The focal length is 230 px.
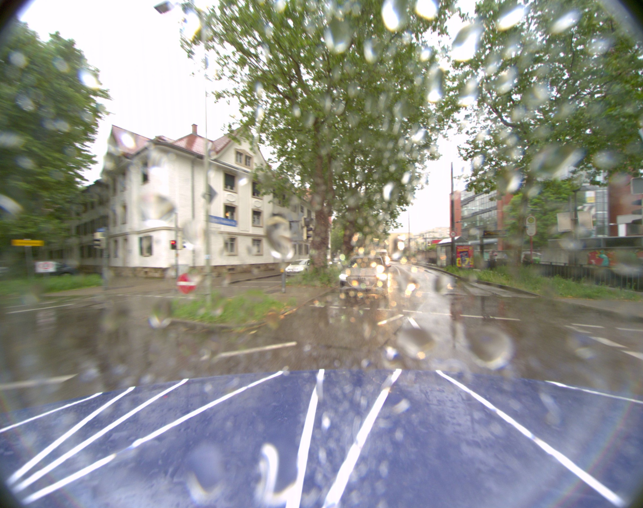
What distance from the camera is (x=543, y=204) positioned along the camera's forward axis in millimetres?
32732

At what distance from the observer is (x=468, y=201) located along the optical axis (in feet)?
174

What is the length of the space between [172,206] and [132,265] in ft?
22.8

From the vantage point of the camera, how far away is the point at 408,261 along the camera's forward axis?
43153mm

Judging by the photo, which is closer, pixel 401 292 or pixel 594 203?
pixel 401 292

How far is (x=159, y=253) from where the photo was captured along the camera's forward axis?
17.1 meters

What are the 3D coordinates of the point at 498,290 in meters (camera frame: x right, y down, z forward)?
(8.56, 1.75, 10.97)

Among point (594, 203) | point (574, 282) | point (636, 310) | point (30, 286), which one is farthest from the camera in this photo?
point (594, 203)

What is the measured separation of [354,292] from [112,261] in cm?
2610

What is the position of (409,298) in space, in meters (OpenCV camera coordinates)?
(3.51, 1.76, 9.04)

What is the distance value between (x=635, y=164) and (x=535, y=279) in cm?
536

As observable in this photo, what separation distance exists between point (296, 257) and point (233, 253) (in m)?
11.1

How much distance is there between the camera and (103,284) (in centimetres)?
1424

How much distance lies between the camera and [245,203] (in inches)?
885

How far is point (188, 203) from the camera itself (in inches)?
722

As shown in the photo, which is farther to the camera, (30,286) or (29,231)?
(29,231)

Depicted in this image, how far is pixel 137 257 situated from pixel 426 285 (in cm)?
2280

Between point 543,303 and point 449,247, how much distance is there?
14321 mm

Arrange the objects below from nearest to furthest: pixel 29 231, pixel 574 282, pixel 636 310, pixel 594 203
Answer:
pixel 636 310, pixel 574 282, pixel 29 231, pixel 594 203

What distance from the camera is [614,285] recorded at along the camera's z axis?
9.01 meters

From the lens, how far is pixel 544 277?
12.1 m

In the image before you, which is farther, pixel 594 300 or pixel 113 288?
pixel 113 288

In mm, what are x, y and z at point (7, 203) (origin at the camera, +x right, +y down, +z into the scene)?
(-21264, -3389, 15544)
